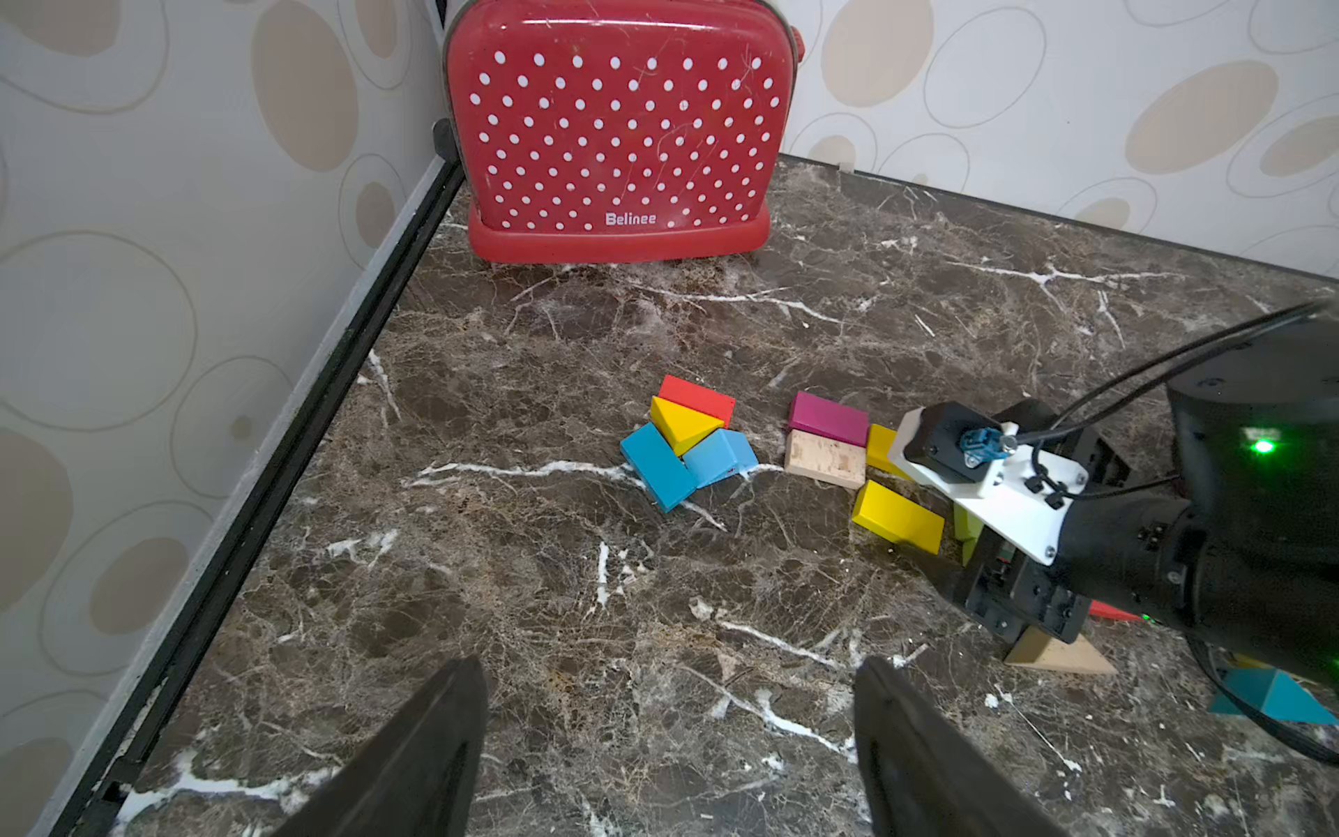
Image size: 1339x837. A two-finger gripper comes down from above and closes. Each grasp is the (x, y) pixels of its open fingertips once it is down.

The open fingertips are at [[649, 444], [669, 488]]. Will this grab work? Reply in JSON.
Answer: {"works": false, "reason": "too_narrow"}

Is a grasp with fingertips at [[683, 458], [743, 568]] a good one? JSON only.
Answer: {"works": false, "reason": "finger_hits_object"}

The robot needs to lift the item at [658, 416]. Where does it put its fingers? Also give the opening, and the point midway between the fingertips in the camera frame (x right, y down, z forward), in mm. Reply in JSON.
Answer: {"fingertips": [[649, 407], [736, 485]], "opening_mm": 90, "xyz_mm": [22, 20, 365]}

